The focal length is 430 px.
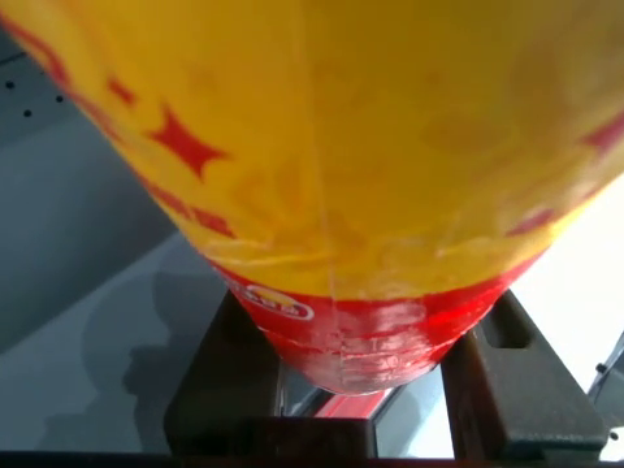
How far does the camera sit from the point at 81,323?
0.774 ft

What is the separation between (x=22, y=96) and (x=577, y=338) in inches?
18.97

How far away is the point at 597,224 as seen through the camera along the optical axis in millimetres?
435

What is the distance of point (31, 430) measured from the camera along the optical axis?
0.666 ft

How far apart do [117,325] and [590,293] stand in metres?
0.40

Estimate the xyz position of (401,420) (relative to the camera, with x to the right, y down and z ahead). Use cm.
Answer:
(5.4, 11.3, 25.2)

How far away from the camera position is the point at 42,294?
243mm

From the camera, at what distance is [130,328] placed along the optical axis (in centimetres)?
23.7

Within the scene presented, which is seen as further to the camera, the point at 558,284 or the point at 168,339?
the point at 558,284

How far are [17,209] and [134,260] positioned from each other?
0.09 m

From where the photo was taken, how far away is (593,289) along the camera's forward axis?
0.39 m

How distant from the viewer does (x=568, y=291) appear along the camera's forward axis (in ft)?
1.26

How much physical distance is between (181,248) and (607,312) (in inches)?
14.81

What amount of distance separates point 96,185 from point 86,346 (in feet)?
0.38

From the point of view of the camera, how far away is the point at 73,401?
212 mm

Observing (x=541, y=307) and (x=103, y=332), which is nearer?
(x=103, y=332)

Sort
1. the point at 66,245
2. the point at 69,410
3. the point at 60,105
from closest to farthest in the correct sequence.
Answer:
the point at 69,410, the point at 66,245, the point at 60,105

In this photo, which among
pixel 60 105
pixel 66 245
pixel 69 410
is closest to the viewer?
pixel 69 410

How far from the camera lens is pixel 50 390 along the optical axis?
0.702ft

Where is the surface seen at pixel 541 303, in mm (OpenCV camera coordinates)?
(206, 63, 373)

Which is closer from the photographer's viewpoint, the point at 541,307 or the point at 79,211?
the point at 79,211

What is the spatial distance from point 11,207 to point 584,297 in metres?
0.47

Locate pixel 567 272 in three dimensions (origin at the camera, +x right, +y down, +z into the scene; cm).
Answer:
(24.4, 3.7, 39.7)
